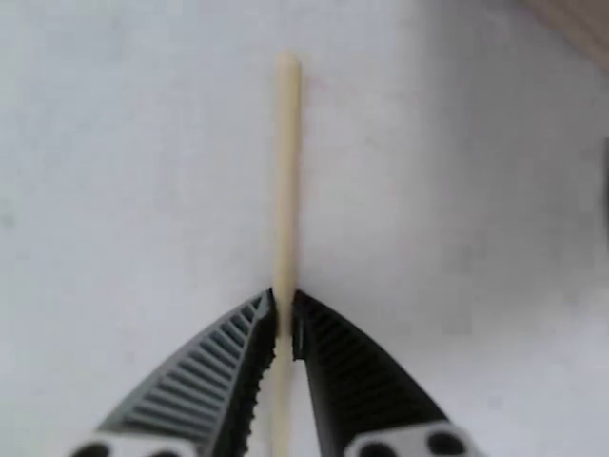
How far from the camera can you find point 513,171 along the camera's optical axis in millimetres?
133

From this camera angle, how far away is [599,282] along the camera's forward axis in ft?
0.502

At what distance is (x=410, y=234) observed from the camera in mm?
140

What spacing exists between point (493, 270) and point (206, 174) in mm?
100

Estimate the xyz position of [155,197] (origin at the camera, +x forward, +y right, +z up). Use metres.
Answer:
(0.132, -0.042, 0.008)

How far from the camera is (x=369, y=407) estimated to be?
0.297ft

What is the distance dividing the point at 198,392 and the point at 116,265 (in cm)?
6.4

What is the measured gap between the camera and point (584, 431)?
0.179 meters

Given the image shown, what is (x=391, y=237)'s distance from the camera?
140 mm

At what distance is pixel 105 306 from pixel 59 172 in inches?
1.85

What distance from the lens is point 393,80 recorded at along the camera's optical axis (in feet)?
0.399

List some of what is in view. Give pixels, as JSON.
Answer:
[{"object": "chopstick", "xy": [286, 171]}]

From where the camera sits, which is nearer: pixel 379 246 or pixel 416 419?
pixel 416 419

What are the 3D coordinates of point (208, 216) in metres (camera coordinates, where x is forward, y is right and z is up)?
(0.136, -0.027, 0.002)

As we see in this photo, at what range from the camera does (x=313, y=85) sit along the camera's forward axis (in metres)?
0.121

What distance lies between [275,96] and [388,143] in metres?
0.036

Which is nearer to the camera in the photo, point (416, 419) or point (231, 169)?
point (416, 419)

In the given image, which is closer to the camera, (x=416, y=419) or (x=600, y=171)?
(x=416, y=419)
